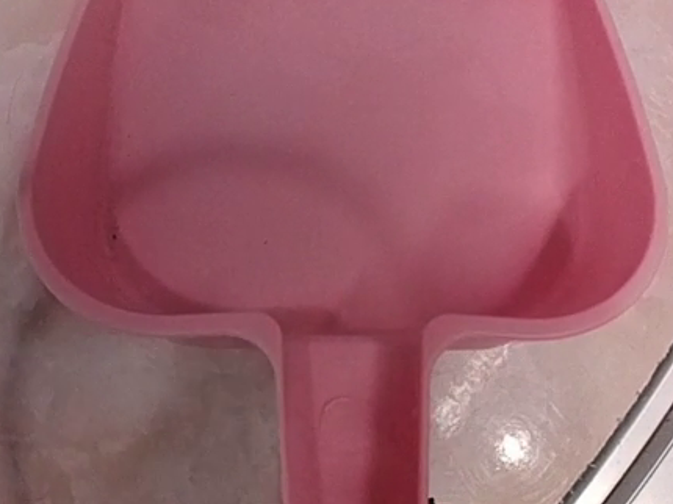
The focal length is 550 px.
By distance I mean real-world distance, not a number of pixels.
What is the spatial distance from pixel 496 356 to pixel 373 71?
8.5cm

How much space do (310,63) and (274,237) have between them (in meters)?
0.049

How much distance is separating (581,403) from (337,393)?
0.326 ft

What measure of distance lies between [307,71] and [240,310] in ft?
0.216

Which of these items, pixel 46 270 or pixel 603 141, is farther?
pixel 603 141

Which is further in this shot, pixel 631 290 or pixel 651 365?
pixel 651 365

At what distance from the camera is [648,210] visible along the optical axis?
105mm

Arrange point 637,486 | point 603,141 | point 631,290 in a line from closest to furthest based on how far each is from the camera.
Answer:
1. point 631,290
2. point 603,141
3. point 637,486

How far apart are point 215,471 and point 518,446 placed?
0.288 feet

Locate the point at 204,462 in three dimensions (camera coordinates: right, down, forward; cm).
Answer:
(-3.8, 6.0, 14.7)

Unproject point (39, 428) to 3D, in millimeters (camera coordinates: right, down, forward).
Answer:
(-91, 54, 148)

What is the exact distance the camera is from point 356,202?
5.33 inches

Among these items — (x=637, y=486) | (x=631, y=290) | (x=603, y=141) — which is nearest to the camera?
(x=631, y=290)

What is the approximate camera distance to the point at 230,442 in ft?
0.484

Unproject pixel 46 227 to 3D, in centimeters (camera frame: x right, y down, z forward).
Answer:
(-6.0, -0.5, 10.3)

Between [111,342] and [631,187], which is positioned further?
[111,342]

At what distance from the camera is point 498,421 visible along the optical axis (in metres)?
0.148

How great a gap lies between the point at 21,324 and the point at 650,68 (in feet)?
0.694

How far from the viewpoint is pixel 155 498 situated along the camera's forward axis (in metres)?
0.147

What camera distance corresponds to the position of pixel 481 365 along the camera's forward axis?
148 millimetres

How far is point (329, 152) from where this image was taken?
138mm

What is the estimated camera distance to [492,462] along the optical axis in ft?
0.483

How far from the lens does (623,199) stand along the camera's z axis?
0.115m
